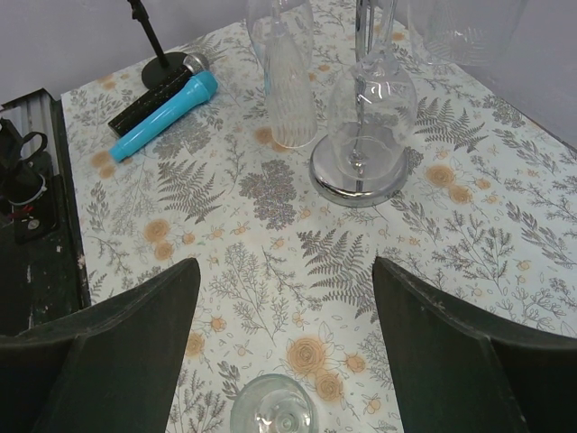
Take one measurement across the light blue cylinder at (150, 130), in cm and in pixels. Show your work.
Actual span: about 23.4 cm
Opposite edges: (115, 161), (214, 76)
Span in pixels = sqrt((214 - 115)^2 + (161 - 76)^2) = 130 px
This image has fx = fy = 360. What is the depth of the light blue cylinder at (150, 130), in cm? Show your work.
Depth = focal length * actual span / span in pixels = 360 * 23.4 / 130 = 64.8 cm
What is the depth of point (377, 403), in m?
0.372
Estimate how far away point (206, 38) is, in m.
0.798
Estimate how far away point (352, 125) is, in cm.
40.2
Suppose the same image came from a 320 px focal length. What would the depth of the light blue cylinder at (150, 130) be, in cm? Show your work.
Depth = focal length * actual span / span in pixels = 320 * 23.4 / 130 = 57.6 cm
